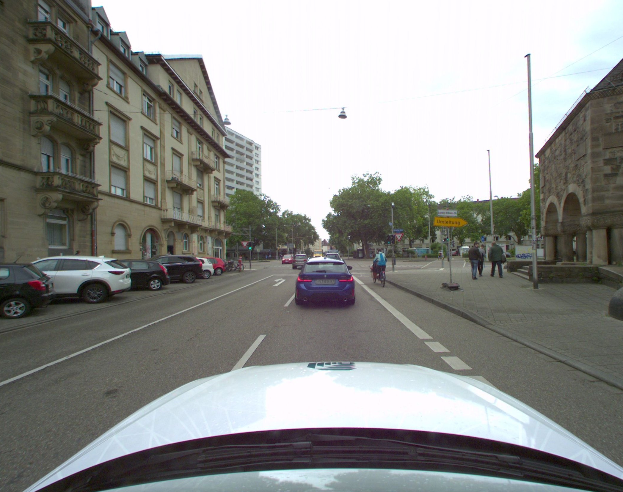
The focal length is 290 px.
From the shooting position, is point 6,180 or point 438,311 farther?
point 6,180

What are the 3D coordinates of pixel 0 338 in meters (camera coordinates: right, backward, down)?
(-6.60, -6.50, 1.95)

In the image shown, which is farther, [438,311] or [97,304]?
[97,304]

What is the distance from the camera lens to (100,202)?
19050mm

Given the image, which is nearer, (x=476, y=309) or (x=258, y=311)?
(x=476, y=309)

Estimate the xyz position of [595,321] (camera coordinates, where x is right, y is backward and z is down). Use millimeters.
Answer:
(5565, -5296, 1449)

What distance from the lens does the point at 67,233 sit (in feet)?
55.9

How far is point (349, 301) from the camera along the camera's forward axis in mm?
8161

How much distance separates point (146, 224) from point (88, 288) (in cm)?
1428

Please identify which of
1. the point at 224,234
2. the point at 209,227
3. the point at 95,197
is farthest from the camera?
the point at 224,234

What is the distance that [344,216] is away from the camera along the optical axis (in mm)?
69150

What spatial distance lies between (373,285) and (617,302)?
9025mm

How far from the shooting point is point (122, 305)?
10.6 metres

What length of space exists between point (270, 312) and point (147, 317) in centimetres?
335

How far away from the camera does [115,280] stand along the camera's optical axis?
11006 mm

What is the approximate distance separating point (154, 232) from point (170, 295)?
14.2 meters

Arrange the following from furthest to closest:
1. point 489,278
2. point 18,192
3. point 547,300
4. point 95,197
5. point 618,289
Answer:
point 95,197 → point 18,192 → point 489,278 → point 547,300 → point 618,289

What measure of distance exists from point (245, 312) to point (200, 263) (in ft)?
35.9

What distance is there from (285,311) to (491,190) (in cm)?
1709

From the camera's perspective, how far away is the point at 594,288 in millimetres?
8486

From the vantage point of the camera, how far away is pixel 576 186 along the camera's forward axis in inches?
434

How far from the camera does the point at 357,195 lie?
66780mm

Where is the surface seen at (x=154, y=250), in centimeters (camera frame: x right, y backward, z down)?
(-1322, -2527, 43)
